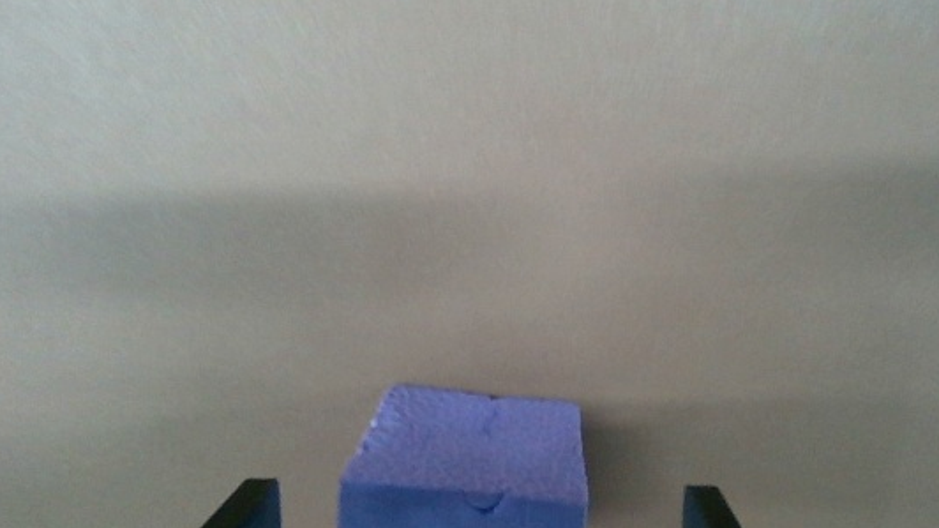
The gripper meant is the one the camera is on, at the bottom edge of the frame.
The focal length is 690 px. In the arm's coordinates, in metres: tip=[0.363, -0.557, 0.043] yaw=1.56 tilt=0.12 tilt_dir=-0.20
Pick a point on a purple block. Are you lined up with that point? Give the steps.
Purple block: at (463, 486)
Going straight down, the gripper lands at: (483, 518)
Gap right in the image ≈ -0.003 m
Gap up in the image ≈ 0.013 m
Image right, in the arm's axes = (cos(yaw), sin(yaw)) = (cos(1.56), sin(1.56)) = (0.011, 1.000)
Image up, in the arm's axes = (-sin(yaw), cos(yaw)) = (-1.000, 0.011)
Move = gap right × image right + gap up × image up = -0.003 × (0.011, 1.000) + 0.013 × (-1.000, 0.011) = (-0.013, -0.003) m
Target = tip + move = (0.363, -0.557) + (-0.013, -0.003) = (0.350, -0.560) m
Length of the move = √((-0.013)² + (-0.003)²) = 0.013 m
Lined up (within 0.02 m)? 0.013 < 0.02, so yes
